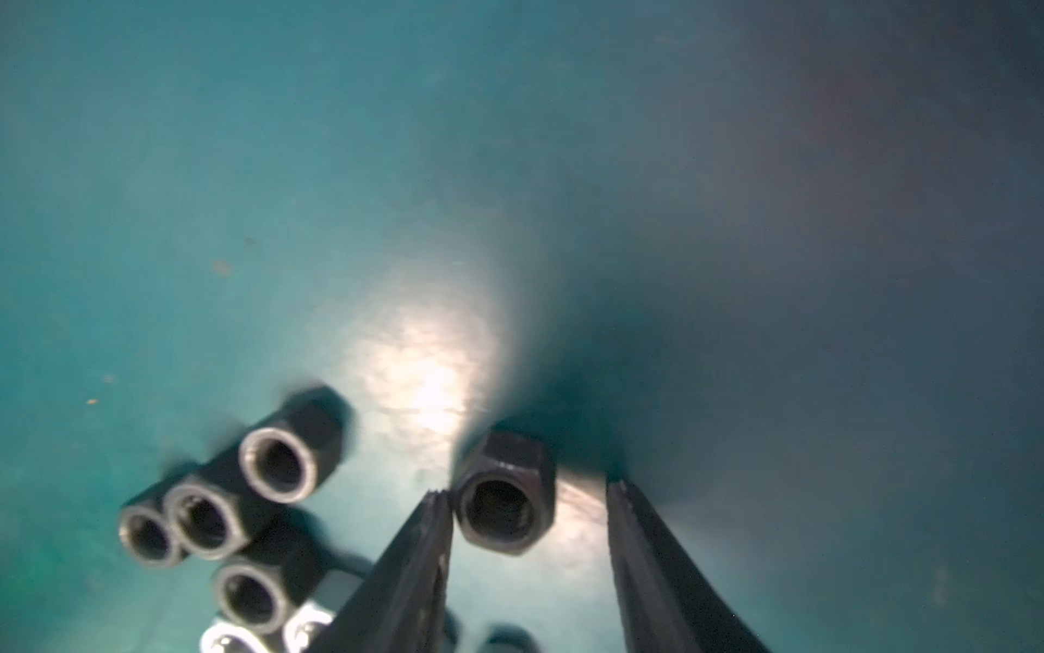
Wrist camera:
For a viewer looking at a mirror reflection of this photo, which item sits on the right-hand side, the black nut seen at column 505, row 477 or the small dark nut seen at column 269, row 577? the small dark nut
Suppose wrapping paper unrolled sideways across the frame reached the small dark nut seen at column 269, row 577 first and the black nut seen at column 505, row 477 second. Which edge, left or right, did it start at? left
